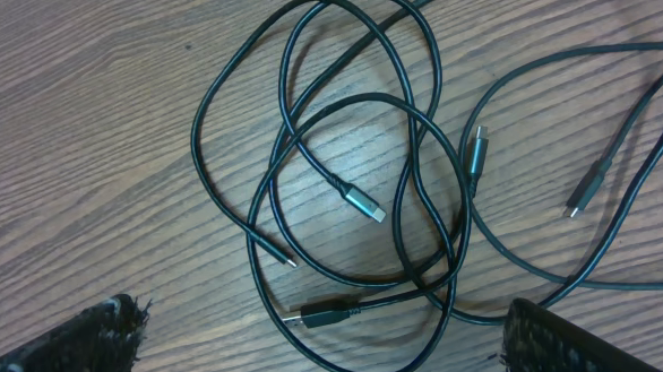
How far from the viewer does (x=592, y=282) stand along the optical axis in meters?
0.22

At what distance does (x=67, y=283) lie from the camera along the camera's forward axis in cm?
25.7

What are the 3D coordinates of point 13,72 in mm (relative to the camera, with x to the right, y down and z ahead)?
(-238, -85, 269)

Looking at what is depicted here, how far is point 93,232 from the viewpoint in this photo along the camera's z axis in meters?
0.26

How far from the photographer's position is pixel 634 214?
8.69 inches

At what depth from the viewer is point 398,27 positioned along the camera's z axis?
240 mm

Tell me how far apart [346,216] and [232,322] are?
10.4 centimetres

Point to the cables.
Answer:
(343, 183)

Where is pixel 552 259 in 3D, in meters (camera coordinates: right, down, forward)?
(0.135, 0.045, 0.225)

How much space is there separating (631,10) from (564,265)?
0.534ft

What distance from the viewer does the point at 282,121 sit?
24.6 cm

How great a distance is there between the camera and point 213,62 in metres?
0.25

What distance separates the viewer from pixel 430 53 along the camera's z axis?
236 millimetres

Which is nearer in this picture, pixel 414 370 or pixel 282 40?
pixel 414 370

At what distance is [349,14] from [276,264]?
0.569 feet

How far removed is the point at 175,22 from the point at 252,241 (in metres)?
0.17
